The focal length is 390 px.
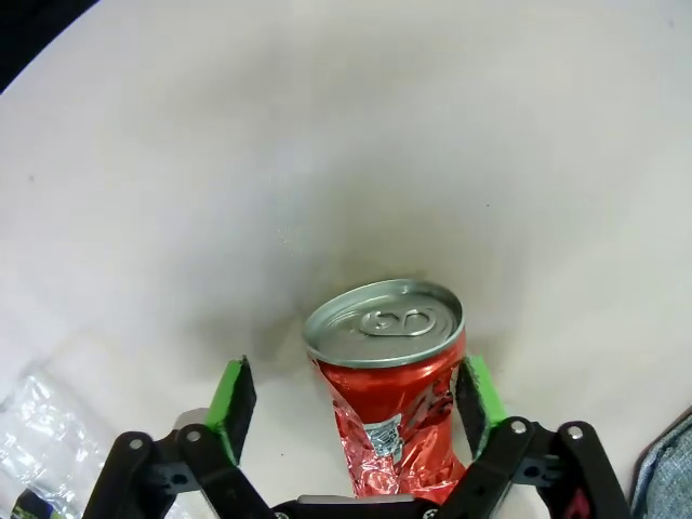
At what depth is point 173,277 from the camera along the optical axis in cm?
14.6

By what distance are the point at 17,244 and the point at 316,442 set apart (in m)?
0.176

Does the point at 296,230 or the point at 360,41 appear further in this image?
the point at 296,230

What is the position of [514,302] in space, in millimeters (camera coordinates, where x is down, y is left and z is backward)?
(14, -68, -148)

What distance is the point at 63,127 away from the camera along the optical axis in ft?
0.408

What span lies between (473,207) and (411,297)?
0.040 m

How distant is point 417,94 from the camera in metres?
0.123

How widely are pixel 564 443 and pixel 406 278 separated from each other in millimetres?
82

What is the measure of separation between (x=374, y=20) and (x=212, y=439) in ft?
0.453

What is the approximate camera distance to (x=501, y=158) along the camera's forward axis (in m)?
0.130

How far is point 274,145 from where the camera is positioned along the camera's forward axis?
12.9 cm

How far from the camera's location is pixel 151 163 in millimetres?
131

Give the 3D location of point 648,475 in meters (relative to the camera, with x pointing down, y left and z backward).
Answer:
(0.143, -0.208, -0.180)

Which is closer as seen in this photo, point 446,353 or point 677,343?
point 446,353

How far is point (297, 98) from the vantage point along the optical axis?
0.124 meters

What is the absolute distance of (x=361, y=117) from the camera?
12.6cm

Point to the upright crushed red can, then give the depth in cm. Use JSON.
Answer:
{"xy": [391, 427], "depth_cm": 11.3}
